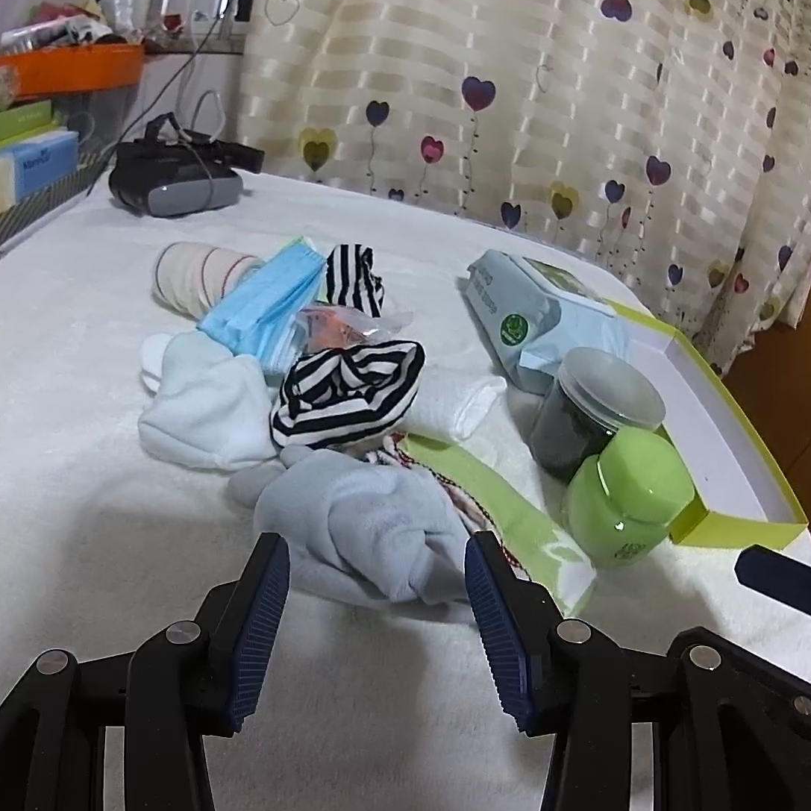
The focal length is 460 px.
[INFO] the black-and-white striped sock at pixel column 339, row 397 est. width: 38 millimetres
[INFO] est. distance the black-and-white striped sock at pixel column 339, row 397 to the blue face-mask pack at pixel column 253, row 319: 80 millimetres
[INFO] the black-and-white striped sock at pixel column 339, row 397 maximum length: 61 millimetres
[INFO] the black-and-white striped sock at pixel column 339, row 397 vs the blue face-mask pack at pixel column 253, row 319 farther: the blue face-mask pack
